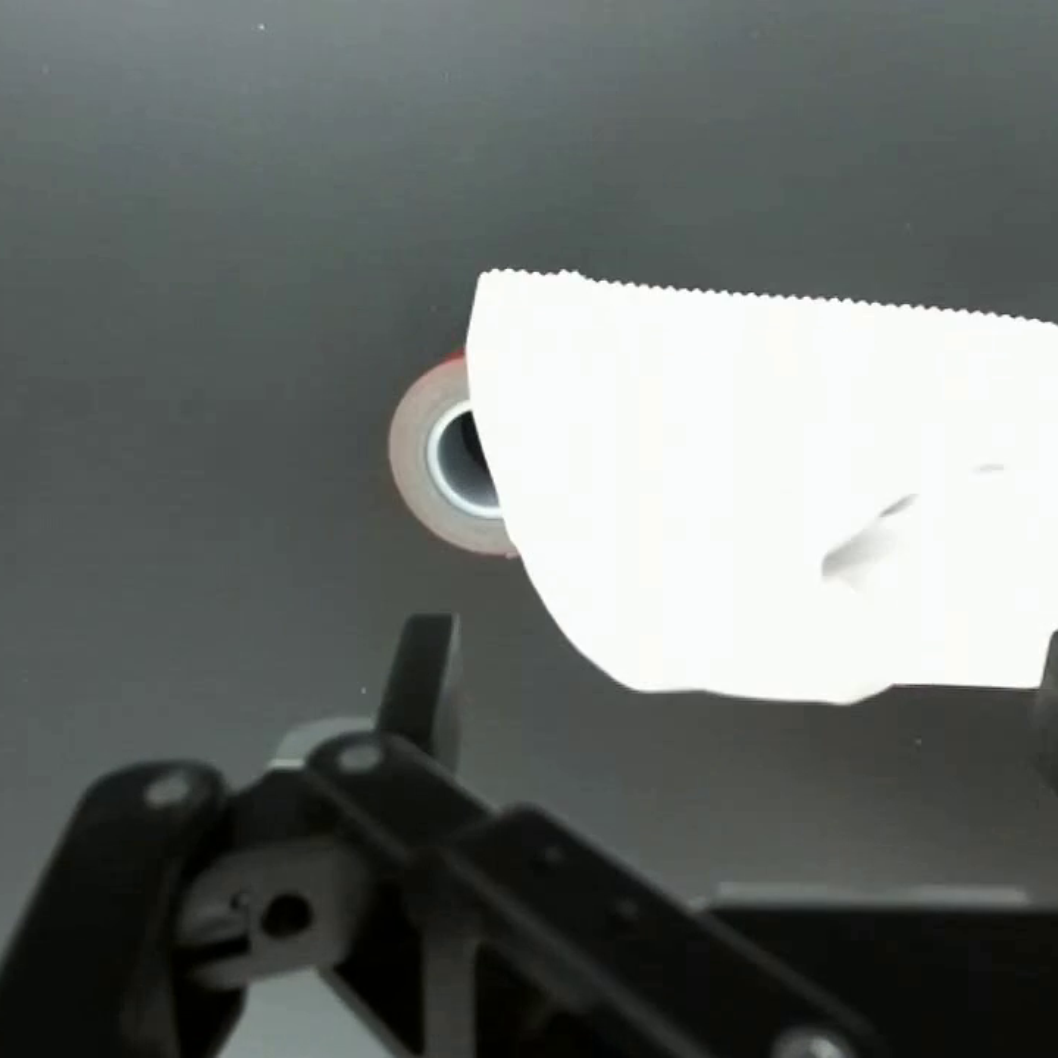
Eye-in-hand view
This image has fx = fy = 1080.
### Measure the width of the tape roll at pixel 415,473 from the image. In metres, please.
It's about 0.024 metres across.

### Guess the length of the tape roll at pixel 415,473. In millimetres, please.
46 millimetres or so.

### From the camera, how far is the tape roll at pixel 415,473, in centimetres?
Looks like 27.8 centimetres.

